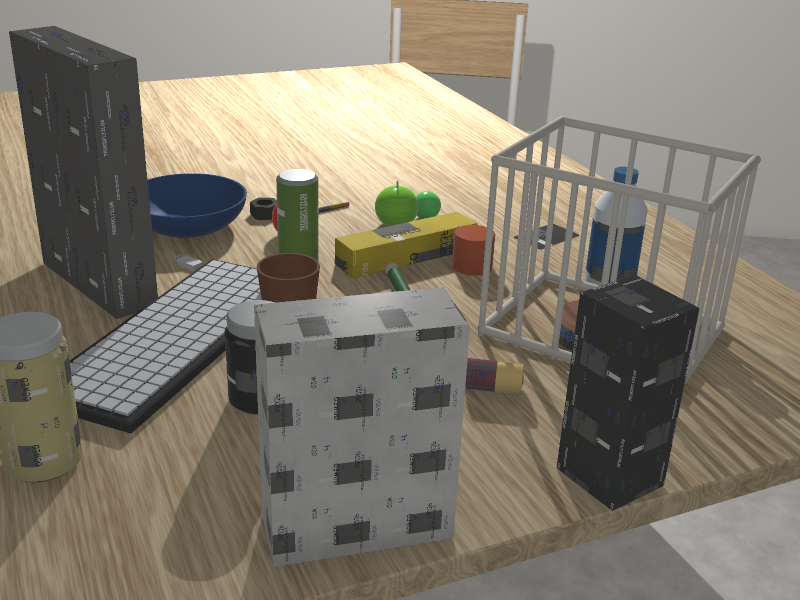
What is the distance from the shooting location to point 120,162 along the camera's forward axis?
42.70 inches

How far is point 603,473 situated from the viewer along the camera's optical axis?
2.863ft

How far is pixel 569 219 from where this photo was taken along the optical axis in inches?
40.59

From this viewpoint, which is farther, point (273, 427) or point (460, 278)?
point (460, 278)

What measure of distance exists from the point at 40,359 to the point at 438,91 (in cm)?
141.5

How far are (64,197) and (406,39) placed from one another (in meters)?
2.046

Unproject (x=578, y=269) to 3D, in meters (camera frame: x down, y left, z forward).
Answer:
(-0.039, -0.231, 1.256)

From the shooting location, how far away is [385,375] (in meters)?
0.740

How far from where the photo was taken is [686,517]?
7.097 ft

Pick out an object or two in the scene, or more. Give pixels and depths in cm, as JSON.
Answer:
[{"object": "cylinder", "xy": [470, 249], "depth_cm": 127.9}, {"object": "jar", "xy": [36, 399], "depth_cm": 84.0}]

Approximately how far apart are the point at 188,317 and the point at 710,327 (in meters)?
0.612

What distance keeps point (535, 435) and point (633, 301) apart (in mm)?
210

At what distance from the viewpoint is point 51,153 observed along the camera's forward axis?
1155 millimetres

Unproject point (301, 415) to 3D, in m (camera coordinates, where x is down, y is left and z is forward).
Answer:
(0.087, 0.075, 0.736)

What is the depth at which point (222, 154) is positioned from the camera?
1.689 meters

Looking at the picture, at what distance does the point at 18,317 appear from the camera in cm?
86.0

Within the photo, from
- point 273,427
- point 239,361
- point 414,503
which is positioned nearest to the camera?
point 273,427

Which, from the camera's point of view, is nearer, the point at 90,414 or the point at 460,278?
the point at 90,414
